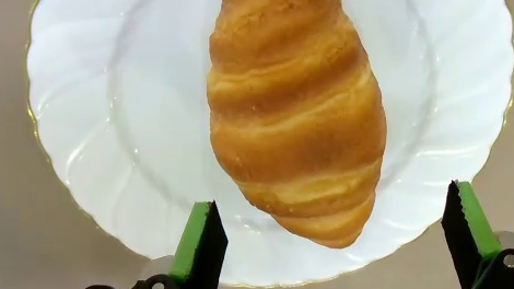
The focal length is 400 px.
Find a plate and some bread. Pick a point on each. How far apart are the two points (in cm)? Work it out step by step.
Plate: at (92, 42), depth ≈ 14.6 cm
Bread: at (293, 88), depth ≈ 13.3 cm
Offset in the image plane ≈ 8.5 cm
Depth offset = 14.6 − 13.3 = 1.3 cm
Total distance = √(offset in the image plane² + depth offset²) = √(8.5² + 1.3²) = 8.6 cm
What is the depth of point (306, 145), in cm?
13.5
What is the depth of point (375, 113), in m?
0.147
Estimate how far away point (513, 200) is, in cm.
23.8
